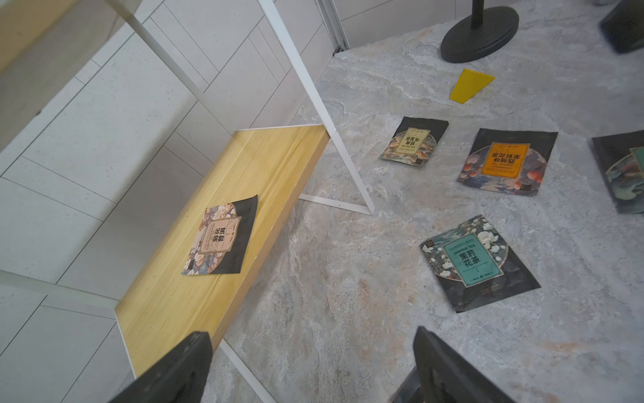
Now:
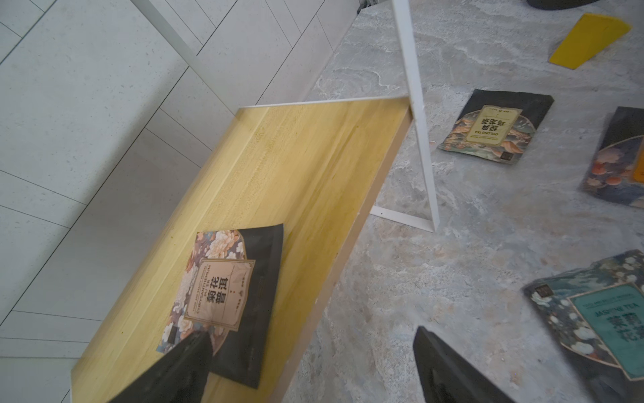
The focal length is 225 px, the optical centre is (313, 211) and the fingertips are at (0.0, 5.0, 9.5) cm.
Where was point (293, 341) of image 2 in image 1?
[259, 248]
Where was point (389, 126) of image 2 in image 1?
[316, 140]
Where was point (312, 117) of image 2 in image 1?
[279, 136]
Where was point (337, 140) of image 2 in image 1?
[290, 149]
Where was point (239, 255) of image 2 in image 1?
[232, 215]
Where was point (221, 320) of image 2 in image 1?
[221, 249]
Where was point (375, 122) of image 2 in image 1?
[310, 138]
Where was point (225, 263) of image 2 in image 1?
[223, 220]
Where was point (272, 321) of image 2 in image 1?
[249, 243]
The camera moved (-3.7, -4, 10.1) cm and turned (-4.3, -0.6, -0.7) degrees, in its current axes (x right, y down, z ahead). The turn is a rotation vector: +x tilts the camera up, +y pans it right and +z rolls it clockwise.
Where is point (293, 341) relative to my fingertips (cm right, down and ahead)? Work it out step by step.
In image 1: (259, 248)
Lens distortion: small
With the camera's turn undone = (259, 248) rotated by (4.3, 0.6, 0.7) degrees = (262, 230)
Parallax in y = 230 - 341 = -111 px
Pixels from centre = 230 - 211 = 19 px
Depth = (focal length × move down - pixels from centre × move ahead) / parallax = (225 × (-4) - 19 × 10.1) / (-111) = (-900 - 191.9) / (-111) = -1091.9 / (-111) = 9.8 cm
Right of the camera ≈ -0.9 cm
Down from the camera ≈ 5.3 cm
From the fingertips = (right, down, depth) - fingertips = (-0.9, 5.3, 9.8) - (0.0, 5.0, 9.5) = (-0.9, 0.3, 0.3) cm
Is that point where the fingertips would close? yes
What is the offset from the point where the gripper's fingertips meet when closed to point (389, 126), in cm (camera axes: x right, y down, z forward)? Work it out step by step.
In image 1: (316, 140)
Lens distortion: small
With the camera's turn undone = (316, 140) rotated by (4.3, 0.6, 0.7) degrees = (319, 121)
Parallax in x = 319 - 389 = -70 px
Pixels from centre = 319 - 313 = 6 px
Depth = (focal length × move right - pixels from centre × move ahead) / parallax = (225 × (-3.7) - 6 × 10.1) / (-70) = (-832.5 - 60.6) / (-70) = -893.1 / (-70) = 12.8 cm
Right of the camera ≈ 4.3 cm
Down from the camera ≈ -4.5 cm
From the fingertips = (right, down, depth) - fingertips = (4.3, -4.5, 12.8) - (0.0, 5.0, 9.5) = (4.3, -9.5, 3.3) cm
Is that point where the fingertips would close? no
